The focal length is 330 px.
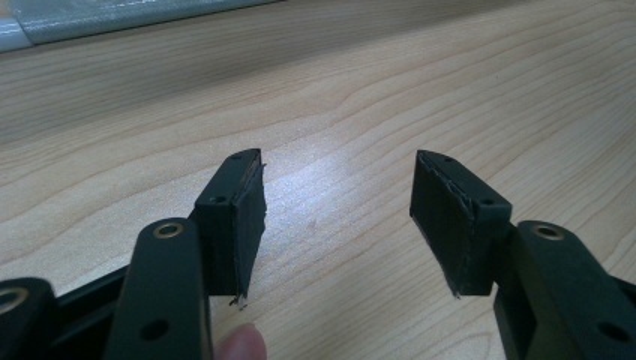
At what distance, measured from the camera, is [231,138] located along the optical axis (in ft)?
0.467

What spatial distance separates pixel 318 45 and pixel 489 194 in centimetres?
13.5

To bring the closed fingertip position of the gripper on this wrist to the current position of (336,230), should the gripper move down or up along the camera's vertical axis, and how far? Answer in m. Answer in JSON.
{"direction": "down", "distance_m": 0.026}

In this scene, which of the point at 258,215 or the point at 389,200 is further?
the point at 389,200

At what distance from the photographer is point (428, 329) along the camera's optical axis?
0.424 ft

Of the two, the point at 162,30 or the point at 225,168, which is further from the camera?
the point at 162,30

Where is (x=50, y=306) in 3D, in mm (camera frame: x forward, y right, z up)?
(57, -48, -22)

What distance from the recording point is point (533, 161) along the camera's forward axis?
18.5 centimetres

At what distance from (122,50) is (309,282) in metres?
0.132

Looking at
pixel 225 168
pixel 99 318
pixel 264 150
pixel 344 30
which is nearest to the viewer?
pixel 99 318

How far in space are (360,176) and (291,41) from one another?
8.5 cm

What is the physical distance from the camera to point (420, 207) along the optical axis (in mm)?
102

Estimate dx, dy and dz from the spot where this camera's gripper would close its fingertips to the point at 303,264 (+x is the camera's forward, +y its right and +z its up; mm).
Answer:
(20, -10, -38)

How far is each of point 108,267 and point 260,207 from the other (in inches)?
2.24

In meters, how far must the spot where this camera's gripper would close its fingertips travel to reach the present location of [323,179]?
0.038

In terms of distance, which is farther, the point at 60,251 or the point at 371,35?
the point at 371,35

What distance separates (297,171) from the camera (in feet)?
0.472

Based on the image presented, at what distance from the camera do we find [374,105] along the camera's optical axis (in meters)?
0.172

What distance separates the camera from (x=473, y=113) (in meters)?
0.189

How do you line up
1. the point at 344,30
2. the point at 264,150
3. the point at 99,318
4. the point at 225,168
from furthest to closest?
the point at 344,30 → the point at 264,150 → the point at 225,168 → the point at 99,318

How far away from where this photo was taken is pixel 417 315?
13.0 centimetres

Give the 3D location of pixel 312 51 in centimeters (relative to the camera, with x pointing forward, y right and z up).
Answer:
(17.7, -0.3, 7.0)

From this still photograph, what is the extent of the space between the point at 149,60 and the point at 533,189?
0.205 meters

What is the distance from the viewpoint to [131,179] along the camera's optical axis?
0.124m

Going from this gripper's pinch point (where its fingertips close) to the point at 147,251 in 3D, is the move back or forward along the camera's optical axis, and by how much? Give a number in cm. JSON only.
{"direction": "back", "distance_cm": 4.1}

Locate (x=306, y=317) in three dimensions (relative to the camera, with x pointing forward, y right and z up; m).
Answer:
(0.120, -0.004, -0.050)

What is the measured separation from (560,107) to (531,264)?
203 mm
